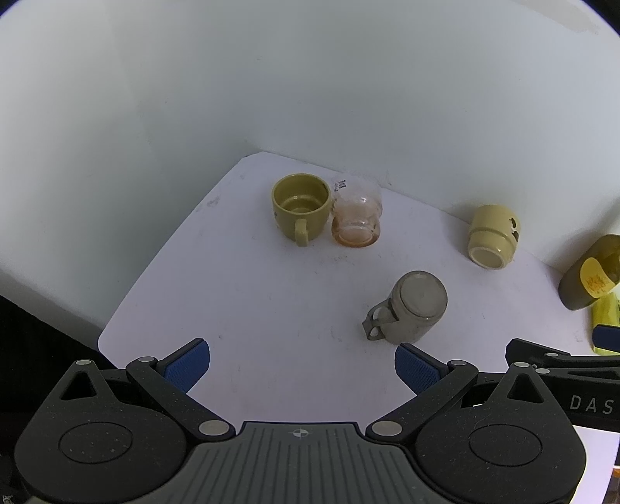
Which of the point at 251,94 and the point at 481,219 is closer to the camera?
the point at 481,219

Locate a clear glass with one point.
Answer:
(357, 218)

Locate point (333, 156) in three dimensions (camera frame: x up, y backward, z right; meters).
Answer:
(0.227, -0.519, 0.061)

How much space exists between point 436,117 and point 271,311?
1.249 ft

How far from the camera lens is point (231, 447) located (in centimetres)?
5.4

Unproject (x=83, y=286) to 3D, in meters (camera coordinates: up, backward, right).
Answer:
(-0.033, -0.715, -0.671)

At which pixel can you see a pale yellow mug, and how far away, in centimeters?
[491, 240], 36.9 centimeters

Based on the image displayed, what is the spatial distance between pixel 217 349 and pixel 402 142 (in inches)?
16.84

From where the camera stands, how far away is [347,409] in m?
0.328

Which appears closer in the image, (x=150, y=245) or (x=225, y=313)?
(x=225, y=313)

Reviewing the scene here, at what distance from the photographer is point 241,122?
0.546 m

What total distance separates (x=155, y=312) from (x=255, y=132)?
0.407 meters

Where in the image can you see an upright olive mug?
(300,207)

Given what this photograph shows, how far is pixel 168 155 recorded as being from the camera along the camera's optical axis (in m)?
0.754

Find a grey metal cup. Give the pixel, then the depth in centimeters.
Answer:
(417,308), 30.1 centimeters

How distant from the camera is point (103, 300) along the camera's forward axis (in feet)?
2.697

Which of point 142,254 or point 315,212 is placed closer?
point 315,212

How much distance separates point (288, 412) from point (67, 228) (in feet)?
2.369

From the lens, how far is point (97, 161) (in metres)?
0.588

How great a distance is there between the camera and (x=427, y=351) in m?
0.360

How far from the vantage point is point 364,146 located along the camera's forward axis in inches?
18.45
